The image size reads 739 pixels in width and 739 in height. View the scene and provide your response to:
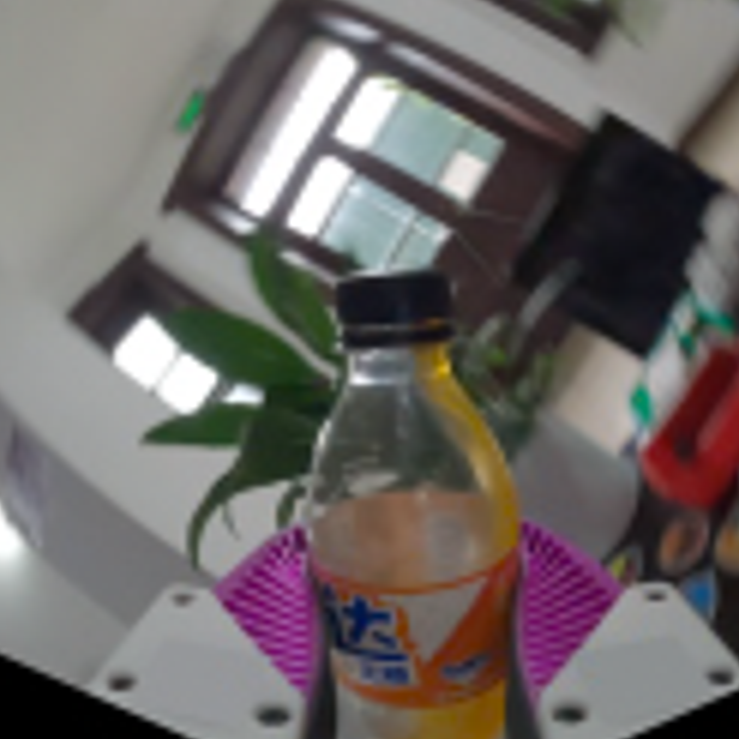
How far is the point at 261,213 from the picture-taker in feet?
12.49

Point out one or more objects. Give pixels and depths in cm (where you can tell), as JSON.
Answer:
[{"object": "green plant", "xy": [267, 381]}, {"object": "bottle", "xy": [417, 537], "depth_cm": 10.2}]

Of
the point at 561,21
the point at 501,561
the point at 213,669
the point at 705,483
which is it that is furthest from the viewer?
the point at 561,21

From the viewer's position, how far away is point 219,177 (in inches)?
148.62

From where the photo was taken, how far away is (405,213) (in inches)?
141.82

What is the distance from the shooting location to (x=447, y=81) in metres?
3.10

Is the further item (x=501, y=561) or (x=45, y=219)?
(x=45, y=219)

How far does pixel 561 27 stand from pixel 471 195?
134.2 centimetres

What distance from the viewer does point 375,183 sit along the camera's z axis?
11.740 feet

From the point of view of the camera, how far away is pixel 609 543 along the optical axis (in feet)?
1.75

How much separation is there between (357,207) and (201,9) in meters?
1.86

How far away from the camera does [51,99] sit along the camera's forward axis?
7.335 feet

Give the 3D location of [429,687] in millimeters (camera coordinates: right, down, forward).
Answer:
(13, 78, 109)

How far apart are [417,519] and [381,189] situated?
12.193ft

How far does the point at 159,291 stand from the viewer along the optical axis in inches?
147.47

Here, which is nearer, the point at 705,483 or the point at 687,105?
the point at 705,483

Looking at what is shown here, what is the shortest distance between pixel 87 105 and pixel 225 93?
40.54 inches

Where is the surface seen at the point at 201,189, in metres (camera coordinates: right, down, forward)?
(-1.303, -1.328, 3.681)
